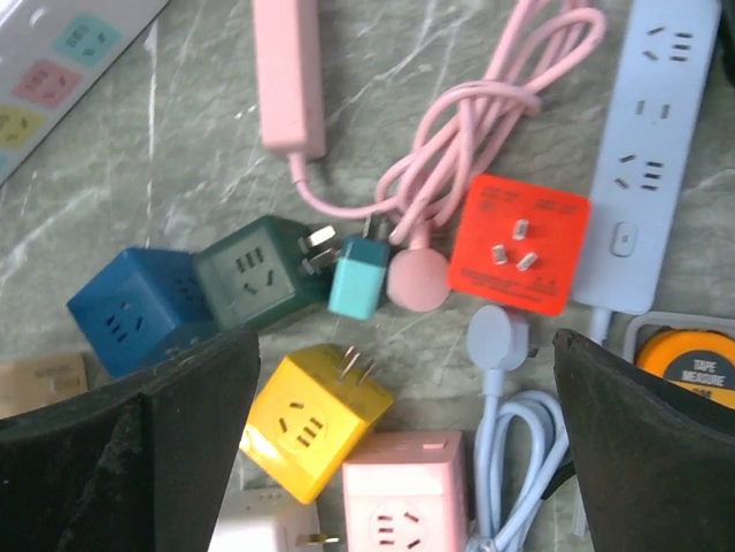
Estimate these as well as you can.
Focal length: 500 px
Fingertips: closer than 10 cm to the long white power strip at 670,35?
no
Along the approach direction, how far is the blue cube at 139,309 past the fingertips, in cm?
roughly 8.5 cm
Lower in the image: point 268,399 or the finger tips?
point 268,399
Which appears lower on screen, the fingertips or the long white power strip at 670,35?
the fingertips
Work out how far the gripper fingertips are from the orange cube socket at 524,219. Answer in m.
roughly 0.118 m
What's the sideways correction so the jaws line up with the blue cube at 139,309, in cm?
15.8 cm to the left
